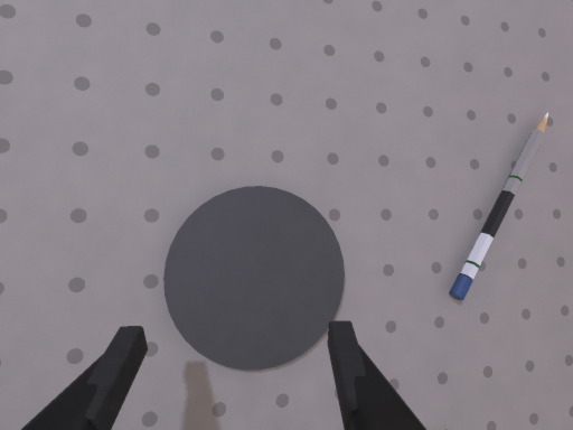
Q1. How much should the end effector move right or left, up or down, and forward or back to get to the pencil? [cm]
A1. 14.5cm to the right, 0.9cm up and 8.3cm forward.

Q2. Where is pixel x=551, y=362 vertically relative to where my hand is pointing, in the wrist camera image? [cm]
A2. 7.9cm down.

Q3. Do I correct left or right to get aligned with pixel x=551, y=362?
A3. Right.

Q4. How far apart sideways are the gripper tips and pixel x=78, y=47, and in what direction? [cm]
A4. 7.7cm to the left.

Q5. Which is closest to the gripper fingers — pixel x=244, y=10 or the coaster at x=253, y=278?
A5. The coaster.

